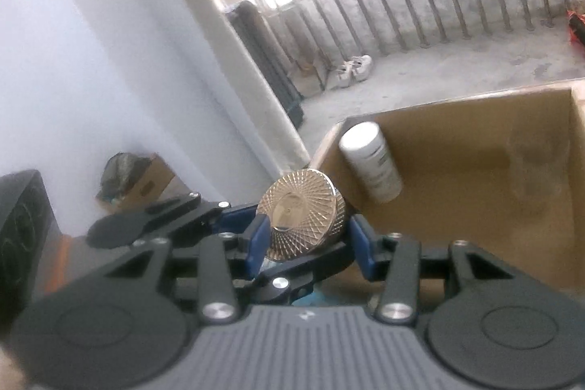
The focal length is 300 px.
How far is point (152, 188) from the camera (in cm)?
120.4
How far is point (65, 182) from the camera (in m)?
1.190
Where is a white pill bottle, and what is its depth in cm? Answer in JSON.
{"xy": [364, 147], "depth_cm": 37.4}
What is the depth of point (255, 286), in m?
0.127
